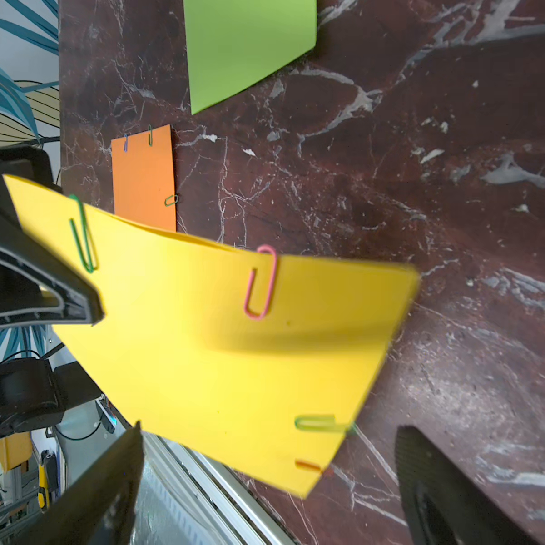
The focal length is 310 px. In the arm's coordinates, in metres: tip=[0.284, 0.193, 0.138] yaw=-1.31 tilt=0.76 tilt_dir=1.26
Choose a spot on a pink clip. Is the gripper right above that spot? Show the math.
Pink clip: pixel (261, 284)
Where the gripper would land: (318, 403)
Error right in the picture ~ -0.005 m
Error up in the picture ~ 0.046 m
Picture right, in the arm's axes = (cos(yaw), sin(yaw)) = (cos(-1.31), sin(-1.31)) = (0.258, -0.966)
Picture up, in the arm's axes = (-sin(yaw), cos(yaw)) = (0.966, 0.258)
Move = error right * picture right + error up * picture up = -0.005 * (0.258, -0.966) + 0.046 * (0.966, 0.258) = (0.043, 0.017) m
New position = tip + move = (0.284, 0.193) + (0.043, 0.017) = (0.327, 0.210) m
Length of the move = sqrt(0.043**2 + 0.017**2) = 0.046 m
Lined up (within 0.02 m)? 0.046 >= 0.02, so no
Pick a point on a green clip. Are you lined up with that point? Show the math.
Green clip: pixel (83, 233)
Where the gripper would land: (318, 403)
Error right in the picture ~ -0.065 m
Error up in the picture ~ 0.061 m
Picture right, in the arm's axes = (cos(yaw), sin(yaw)) = (cos(-1.31), sin(-1.31)) = (0.258, -0.966)
Picture up, in the arm's axes = (-sin(yaw), cos(yaw)) = (0.966, 0.258)
Move = error right * picture right + error up * picture up = -0.065 * (0.258, -0.966) + 0.061 * (0.966, 0.258) = (0.042, 0.079) m
New position = tip + move = (0.284, 0.193) + (0.042, 0.079) = (0.326, 0.272) m
Length of the move = sqrt(0.042**2 + 0.079**2) = 0.089 m
Lined up (within 0.02 m)? 0.089 >= 0.02, so no
